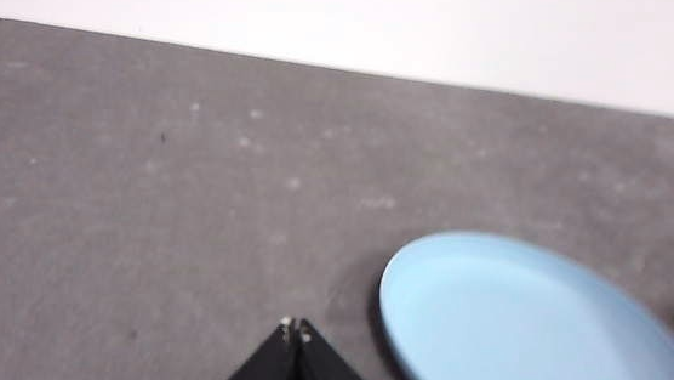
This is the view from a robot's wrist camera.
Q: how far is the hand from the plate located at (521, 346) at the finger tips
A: 276 millimeters from the fingertips.
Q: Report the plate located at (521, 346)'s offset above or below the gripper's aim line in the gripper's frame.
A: The gripper should go 128 millimeters down.
